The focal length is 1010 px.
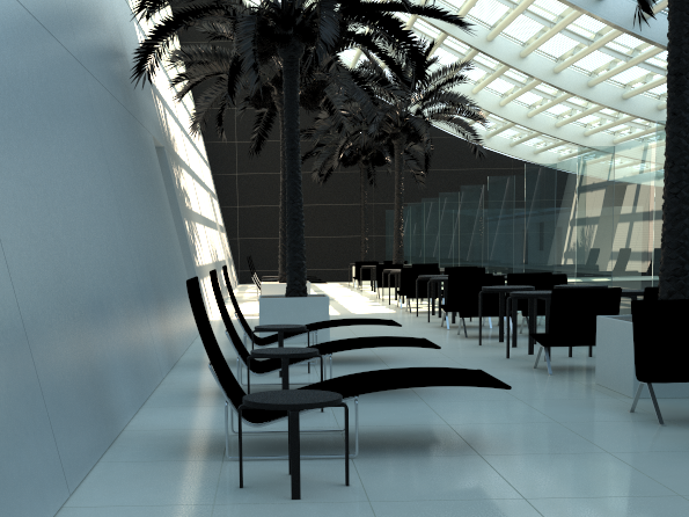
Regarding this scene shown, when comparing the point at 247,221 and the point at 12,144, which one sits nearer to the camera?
the point at 12,144

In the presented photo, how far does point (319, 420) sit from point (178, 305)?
650cm

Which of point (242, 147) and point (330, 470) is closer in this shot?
point (330, 470)

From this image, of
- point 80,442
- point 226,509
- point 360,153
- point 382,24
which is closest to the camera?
point 226,509

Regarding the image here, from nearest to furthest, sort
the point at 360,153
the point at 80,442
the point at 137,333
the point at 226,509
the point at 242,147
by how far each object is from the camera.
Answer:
1. the point at 226,509
2. the point at 80,442
3. the point at 137,333
4. the point at 360,153
5. the point at 242,147

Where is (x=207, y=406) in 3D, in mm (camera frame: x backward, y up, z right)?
(-8546, -1266, -1174)

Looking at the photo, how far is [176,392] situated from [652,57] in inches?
719

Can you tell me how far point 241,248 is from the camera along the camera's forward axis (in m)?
39.3

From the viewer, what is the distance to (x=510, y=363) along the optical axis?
11509mm

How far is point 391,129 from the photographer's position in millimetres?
28106

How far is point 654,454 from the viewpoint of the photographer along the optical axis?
21.1ft

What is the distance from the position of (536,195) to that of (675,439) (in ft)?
35.1

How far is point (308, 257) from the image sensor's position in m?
39.5

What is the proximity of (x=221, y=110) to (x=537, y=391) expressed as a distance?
1373 cm

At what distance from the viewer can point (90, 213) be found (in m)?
8.47

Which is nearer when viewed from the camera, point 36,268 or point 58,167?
point 36,268

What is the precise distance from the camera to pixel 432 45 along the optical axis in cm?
2745

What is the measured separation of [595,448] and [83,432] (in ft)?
10.9

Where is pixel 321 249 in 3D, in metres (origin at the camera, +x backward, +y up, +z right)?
(-39.52, 0.31, -0.92)

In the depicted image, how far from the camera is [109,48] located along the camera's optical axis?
13299 mm

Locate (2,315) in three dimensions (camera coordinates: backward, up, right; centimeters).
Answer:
(-497, -28, -172)

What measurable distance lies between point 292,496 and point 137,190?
7714 mm

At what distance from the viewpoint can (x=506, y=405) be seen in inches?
334
